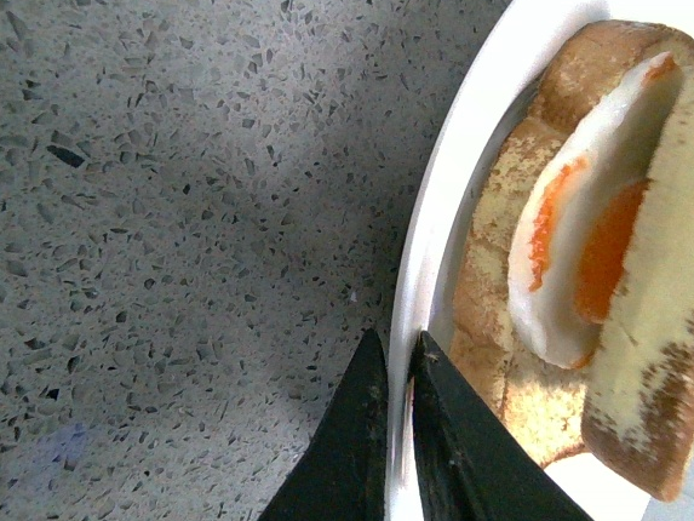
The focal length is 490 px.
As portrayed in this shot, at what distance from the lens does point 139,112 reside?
0.084 meters

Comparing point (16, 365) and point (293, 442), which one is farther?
point (293, 442)

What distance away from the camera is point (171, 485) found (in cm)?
10.4

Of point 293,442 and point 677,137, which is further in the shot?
point 293,442

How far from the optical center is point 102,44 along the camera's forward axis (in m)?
0.079

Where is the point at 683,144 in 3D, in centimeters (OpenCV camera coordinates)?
(6.1, -2.1, 8.7)

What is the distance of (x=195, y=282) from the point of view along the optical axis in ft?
0.320

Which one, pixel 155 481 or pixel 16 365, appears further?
pixel 155 481

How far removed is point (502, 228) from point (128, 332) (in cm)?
8.0

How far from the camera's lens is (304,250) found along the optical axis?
0.112 metres

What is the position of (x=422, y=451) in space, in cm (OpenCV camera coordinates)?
(1.4, 3.5, 8.7)

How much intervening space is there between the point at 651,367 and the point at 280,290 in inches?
2.99

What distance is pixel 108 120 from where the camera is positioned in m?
0.082

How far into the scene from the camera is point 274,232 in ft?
0.349

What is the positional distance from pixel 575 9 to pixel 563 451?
0.388 feet

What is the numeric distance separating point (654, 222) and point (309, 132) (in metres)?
0.071

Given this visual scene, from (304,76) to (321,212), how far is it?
30 mm

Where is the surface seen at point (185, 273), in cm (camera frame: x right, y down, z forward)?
(-3.2, 0.3, 9.6)

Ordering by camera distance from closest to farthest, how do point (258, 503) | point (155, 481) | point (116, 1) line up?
point (116, 1), point (155, 481), point (258, 503)

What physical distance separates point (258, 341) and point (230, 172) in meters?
0.038

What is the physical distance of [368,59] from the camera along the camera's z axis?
11.2cm

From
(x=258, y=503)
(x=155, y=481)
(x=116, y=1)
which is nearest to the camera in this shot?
(x=116, y=1)

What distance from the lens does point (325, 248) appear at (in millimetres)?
115
